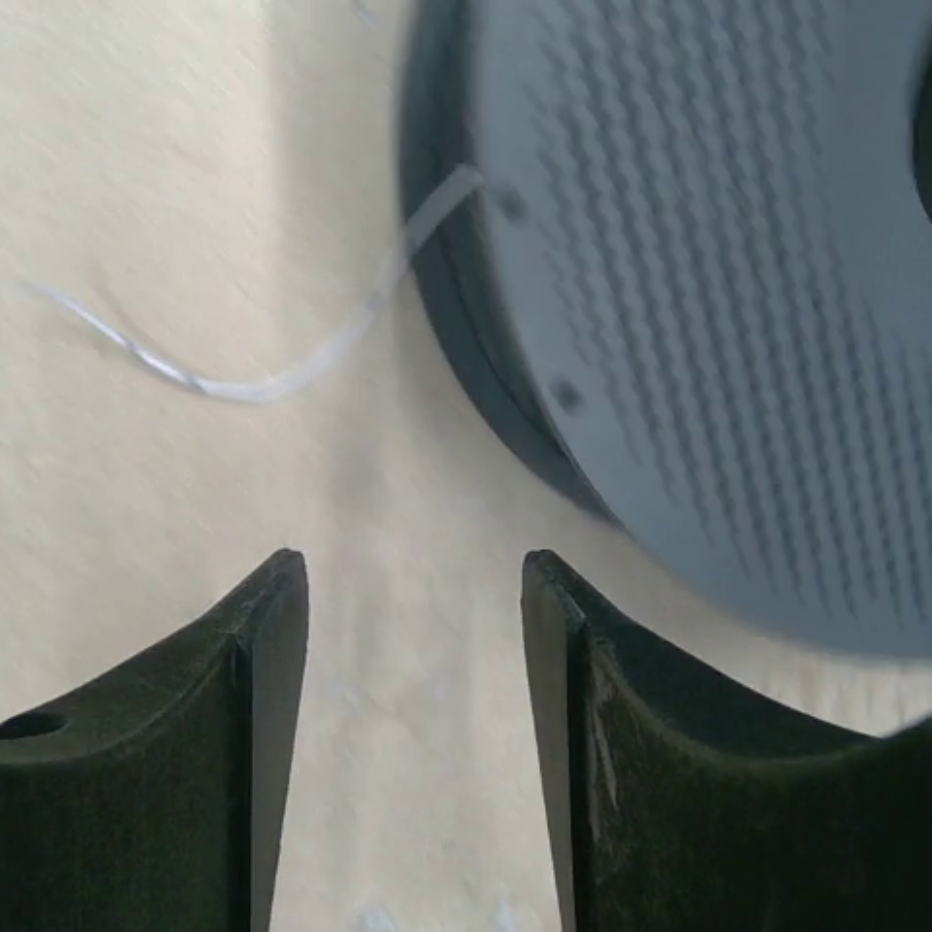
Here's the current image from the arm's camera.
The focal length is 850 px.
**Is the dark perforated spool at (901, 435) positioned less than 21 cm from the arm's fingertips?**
yes

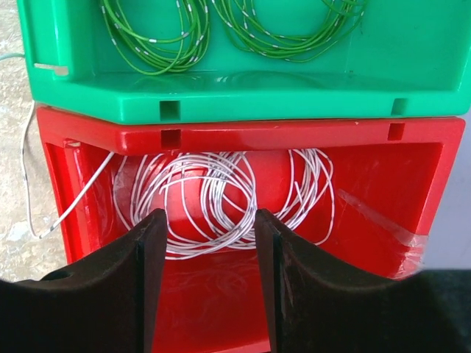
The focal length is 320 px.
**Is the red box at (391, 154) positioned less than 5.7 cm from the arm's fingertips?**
no

